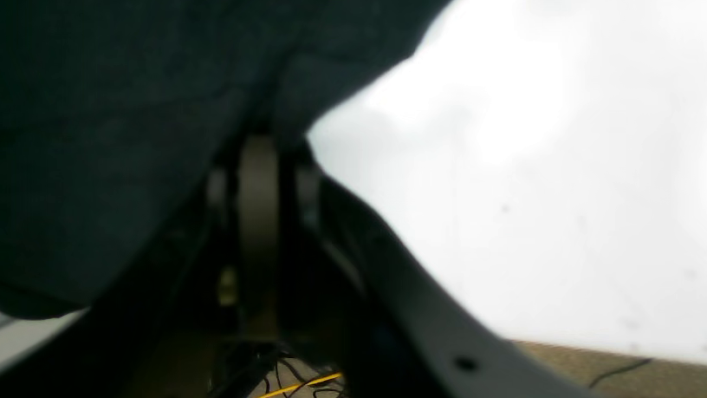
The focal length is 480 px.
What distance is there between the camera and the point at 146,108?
14.1 centimetres

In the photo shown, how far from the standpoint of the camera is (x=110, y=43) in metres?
0.140

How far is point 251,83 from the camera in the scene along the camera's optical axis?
13.6 centimetres

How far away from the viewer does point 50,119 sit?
14.7 cm

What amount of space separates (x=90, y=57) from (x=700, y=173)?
0.176m

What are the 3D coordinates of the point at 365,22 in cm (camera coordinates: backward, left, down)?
(-13.2, -0.3, -4.8)

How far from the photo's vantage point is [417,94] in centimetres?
14.5

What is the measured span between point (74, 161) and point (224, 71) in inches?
2.44

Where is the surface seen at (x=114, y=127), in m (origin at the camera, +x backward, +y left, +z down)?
(-0.144, 0.077, -0.023)

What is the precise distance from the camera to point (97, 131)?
0.145 m

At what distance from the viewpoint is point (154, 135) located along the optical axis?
5.61 inches

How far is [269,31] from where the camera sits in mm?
134

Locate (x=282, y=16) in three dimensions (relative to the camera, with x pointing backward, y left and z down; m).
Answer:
(-0.132, 0.021, -0.052)

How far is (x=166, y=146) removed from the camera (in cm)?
14.2
